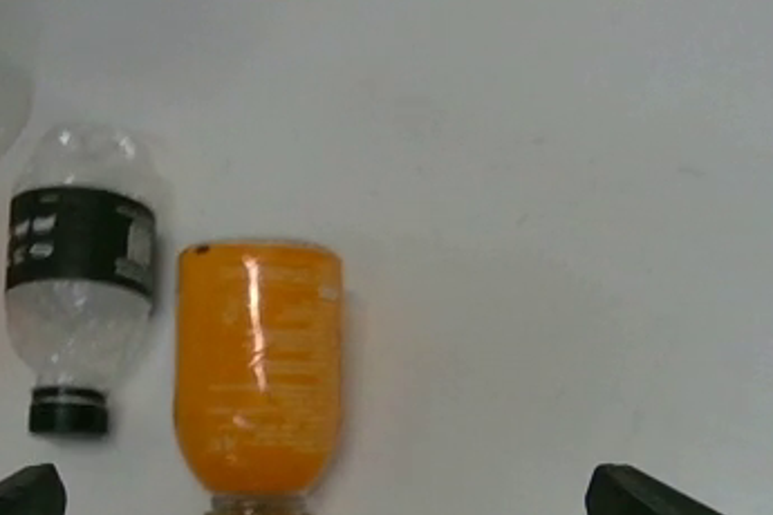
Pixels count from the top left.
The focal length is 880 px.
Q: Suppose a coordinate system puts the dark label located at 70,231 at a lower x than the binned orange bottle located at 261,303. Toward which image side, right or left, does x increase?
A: Right
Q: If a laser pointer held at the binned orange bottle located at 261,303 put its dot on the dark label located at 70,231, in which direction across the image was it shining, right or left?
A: Left
